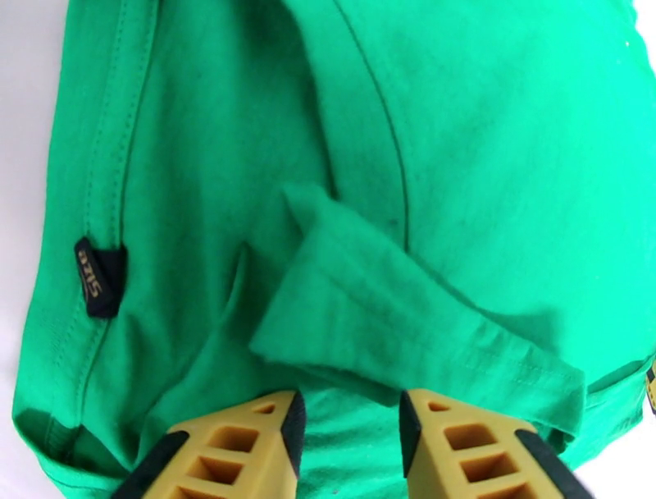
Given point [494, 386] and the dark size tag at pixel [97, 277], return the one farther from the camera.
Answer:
point [494, 386]
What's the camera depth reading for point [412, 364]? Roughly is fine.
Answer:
0.11 m
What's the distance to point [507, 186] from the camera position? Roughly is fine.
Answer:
0.11 m
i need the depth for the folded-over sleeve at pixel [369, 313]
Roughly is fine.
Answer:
0.10 m
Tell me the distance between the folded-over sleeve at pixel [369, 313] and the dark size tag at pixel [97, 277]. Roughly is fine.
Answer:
0.08 m
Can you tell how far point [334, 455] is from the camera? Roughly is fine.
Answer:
0.12 m
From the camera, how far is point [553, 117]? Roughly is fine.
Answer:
0.11 m
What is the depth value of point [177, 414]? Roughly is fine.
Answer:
0.09 m
